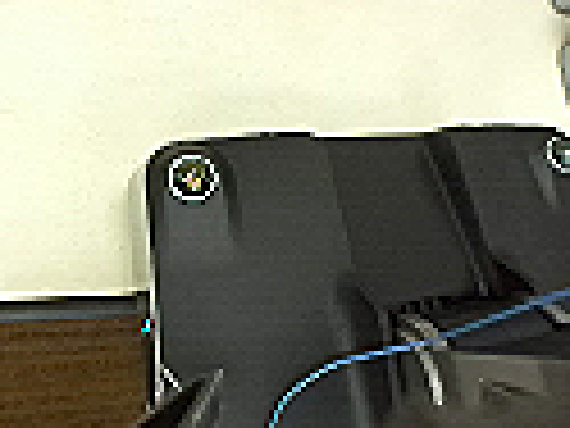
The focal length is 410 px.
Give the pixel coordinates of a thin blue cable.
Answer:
[476, 330]

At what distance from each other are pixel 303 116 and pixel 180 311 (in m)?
0.52

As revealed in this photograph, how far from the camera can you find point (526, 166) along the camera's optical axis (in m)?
0.60

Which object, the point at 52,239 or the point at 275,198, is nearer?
the point at 275,198

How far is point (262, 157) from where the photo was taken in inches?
19.57

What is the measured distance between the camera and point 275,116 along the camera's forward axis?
0.81 meters

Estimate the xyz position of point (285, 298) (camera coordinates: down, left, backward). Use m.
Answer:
(0.092, 0.000, -0.449)

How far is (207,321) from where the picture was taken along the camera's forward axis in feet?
1.40

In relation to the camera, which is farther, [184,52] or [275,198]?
[184,52]

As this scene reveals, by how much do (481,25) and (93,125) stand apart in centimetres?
86.4

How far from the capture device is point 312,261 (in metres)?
0.47

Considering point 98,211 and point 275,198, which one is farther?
point 98,211

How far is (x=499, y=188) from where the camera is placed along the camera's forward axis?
0.57 m

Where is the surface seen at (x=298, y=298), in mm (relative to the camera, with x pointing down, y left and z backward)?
(92, -15, -452)

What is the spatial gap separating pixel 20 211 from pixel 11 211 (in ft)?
0.05

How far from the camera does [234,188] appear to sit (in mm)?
477

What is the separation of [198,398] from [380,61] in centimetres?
89.7

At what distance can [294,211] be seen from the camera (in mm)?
485
